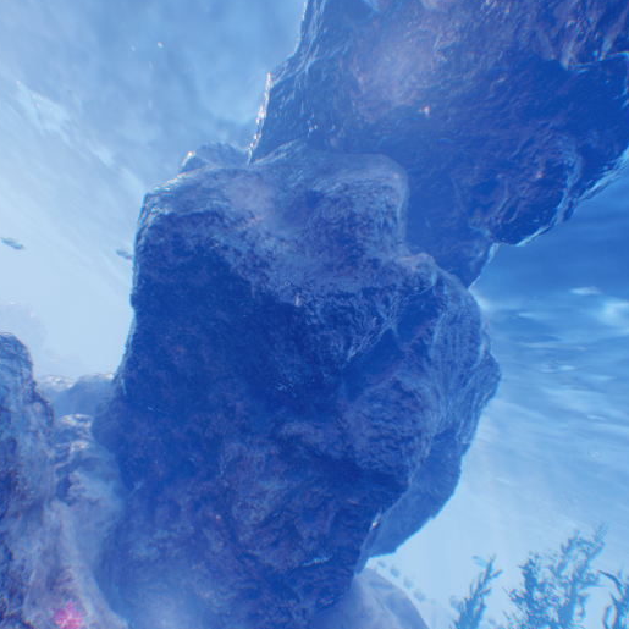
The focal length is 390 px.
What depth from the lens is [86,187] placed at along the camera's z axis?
2599 cm

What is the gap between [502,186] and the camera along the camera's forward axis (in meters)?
7.47

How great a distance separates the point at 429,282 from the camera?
25.4ft

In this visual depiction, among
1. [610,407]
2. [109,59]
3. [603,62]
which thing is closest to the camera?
[603,62]

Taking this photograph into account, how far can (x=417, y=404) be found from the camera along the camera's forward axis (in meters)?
7.31

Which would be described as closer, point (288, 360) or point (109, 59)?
point (288, 360)

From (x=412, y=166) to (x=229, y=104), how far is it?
24.7 feet

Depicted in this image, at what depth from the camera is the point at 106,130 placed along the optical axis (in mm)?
18351

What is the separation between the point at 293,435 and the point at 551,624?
11197mm

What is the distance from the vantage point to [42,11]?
14035 millimetres

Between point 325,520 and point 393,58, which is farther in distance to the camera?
point 393,58

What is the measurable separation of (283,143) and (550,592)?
49.2 feet

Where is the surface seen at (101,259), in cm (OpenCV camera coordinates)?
(-2281, -580, 4102)

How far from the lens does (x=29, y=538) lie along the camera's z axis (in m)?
4.49

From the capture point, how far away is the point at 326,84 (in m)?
7.70

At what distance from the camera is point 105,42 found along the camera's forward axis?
1358 cm

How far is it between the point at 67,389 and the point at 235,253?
317 inches

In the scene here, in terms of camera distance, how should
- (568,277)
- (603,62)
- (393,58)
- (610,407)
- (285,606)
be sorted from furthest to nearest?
(610,407) > (568,277) > (393,58) > (285,606) > (603,62)

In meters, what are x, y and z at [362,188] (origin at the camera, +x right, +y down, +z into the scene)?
(0.89, -2.38, 7.66)

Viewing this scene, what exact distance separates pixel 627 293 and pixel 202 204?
11.1m

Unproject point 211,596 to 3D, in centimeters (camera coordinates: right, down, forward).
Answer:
(-175, 482, 633)

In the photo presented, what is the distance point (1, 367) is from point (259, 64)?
33.1ft
